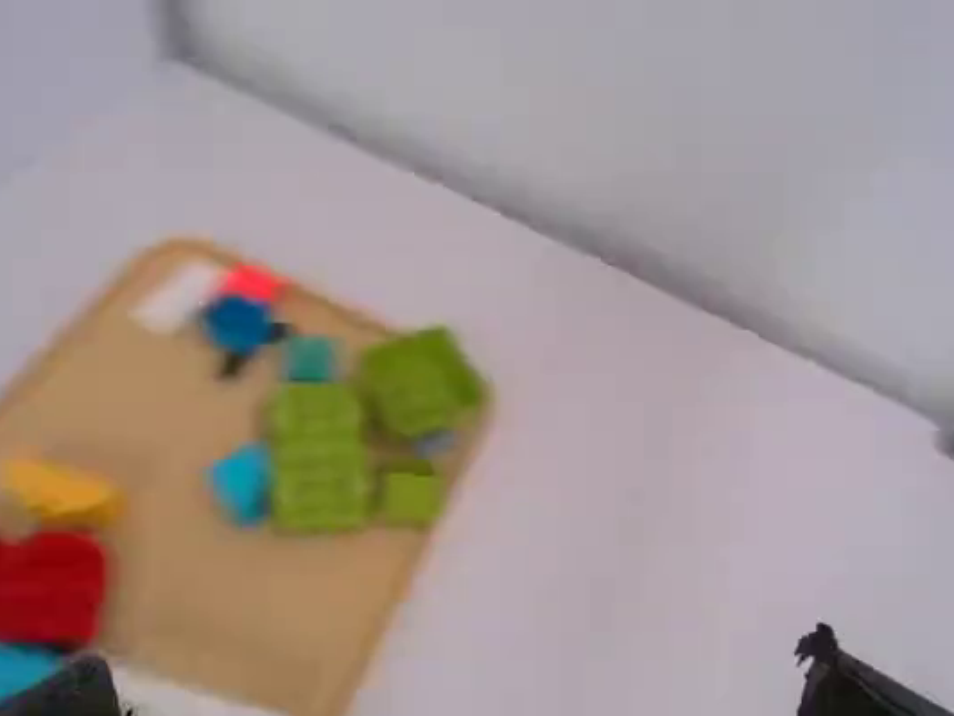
Input: What depth does the camera see the small curved yellow block seen at (61, 494) at?
Output: The depth is 36.3 cm.
Input: Edge to edge, how wide is the small curved yellow block seen at (61, 494)?
Output: About 3.1 cm.
